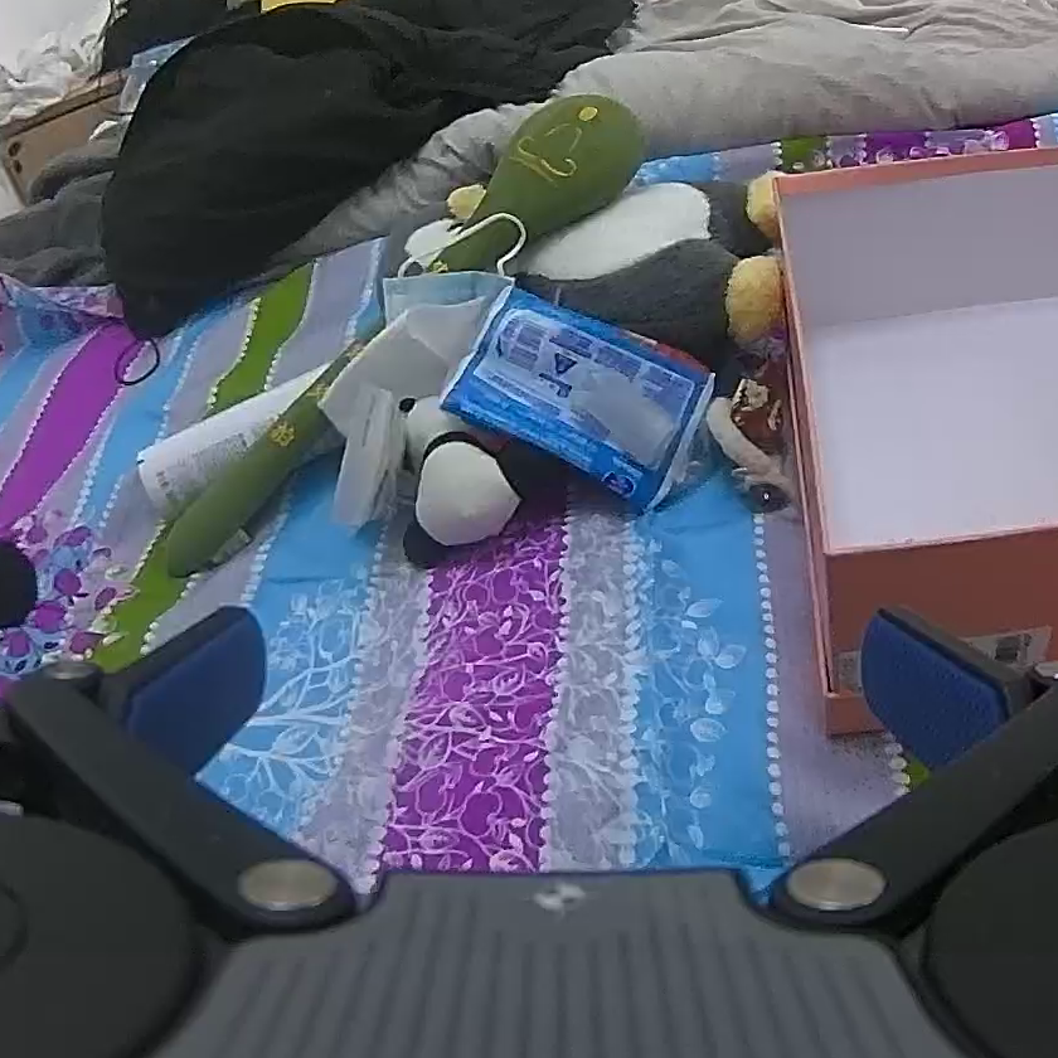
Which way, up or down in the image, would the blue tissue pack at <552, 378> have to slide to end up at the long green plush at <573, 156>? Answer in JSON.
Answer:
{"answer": "up"}
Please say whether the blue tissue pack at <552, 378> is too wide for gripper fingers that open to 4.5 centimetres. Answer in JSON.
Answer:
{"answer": true}
